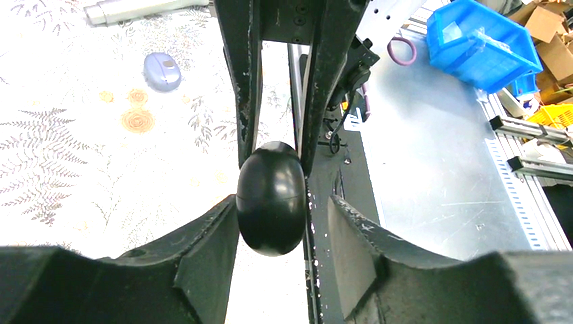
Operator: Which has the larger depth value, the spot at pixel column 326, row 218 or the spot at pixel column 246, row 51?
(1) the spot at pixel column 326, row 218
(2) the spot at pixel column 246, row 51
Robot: 1
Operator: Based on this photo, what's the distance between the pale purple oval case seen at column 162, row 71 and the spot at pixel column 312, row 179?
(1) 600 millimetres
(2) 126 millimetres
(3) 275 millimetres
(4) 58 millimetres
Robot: 3
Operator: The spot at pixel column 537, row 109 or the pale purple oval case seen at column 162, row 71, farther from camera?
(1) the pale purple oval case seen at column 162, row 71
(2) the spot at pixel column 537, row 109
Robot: 2
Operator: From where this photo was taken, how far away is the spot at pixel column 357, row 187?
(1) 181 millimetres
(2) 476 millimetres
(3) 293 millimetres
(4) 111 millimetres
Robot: 2
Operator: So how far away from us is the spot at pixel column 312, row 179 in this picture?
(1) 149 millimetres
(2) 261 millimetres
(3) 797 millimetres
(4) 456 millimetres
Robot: 4
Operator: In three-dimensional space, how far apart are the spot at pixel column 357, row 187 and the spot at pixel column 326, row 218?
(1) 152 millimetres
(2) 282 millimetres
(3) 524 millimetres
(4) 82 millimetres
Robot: 4
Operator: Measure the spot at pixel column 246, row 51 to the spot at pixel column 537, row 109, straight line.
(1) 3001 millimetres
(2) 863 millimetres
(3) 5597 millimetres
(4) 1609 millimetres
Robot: 1
